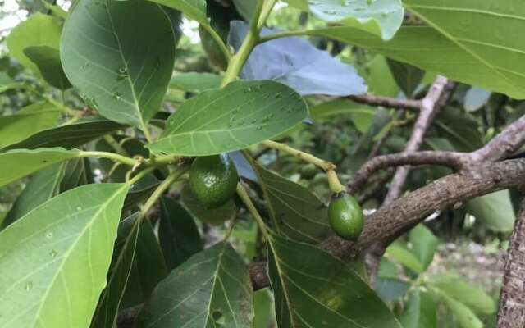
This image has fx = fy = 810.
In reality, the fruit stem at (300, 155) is 0.004 m wide.
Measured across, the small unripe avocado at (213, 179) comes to 0.030 m.
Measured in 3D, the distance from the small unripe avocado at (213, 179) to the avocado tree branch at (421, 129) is 0.344 m.
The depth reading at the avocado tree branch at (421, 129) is 0.753 m.
